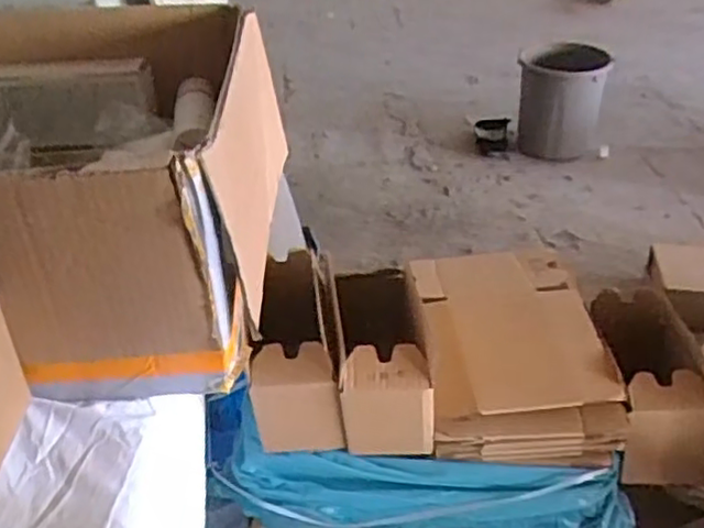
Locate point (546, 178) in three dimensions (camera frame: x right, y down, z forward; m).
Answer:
(0.559, -0.246, 2.153)

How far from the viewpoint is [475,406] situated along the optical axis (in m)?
0.793

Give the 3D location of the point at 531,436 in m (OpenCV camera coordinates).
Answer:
(0.195, 0.187, 0.809)

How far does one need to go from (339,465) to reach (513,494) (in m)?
0.194

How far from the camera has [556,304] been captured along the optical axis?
0.914 m

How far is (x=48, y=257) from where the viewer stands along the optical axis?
49.2cm

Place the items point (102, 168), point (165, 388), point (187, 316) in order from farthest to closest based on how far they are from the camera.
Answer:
point (165, 388) > point (187, 316) > point (102, 168)

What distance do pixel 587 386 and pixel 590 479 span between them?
10.6 cm

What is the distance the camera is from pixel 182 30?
73.8 cm

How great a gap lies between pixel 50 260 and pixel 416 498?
1.676ft

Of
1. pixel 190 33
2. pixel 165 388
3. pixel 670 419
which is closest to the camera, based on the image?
pixel 165 388

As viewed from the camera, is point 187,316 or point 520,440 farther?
point 520,440

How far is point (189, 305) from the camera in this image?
53.0 centimetres

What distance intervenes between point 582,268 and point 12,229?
1.511 m

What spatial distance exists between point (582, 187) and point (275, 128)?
1577mm

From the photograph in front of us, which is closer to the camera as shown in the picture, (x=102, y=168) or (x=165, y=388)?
(x=102, y=168)

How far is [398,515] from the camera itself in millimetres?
828

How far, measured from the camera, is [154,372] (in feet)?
1.914

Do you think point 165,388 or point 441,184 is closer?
point 165,388

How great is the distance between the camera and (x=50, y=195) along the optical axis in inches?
18.09

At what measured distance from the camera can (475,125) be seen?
240.5 cm

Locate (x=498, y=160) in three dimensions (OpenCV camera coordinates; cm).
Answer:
(44.3, -31.5, 224.5)

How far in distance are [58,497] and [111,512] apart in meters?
0.040
